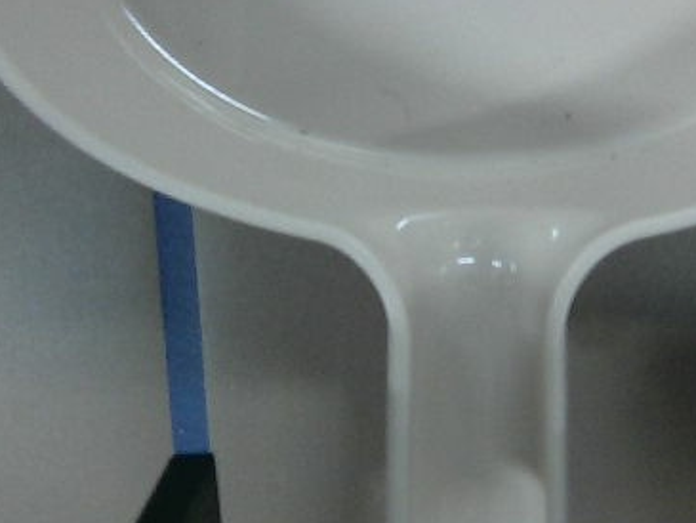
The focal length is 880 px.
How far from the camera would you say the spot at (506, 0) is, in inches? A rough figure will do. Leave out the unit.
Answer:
8
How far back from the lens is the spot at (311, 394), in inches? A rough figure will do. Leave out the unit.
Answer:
9
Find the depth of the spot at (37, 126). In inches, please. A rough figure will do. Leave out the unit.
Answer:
9
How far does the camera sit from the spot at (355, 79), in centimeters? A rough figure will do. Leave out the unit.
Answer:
20
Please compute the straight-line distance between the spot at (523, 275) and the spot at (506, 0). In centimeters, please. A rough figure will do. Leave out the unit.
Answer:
7
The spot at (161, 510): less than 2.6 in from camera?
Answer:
No.
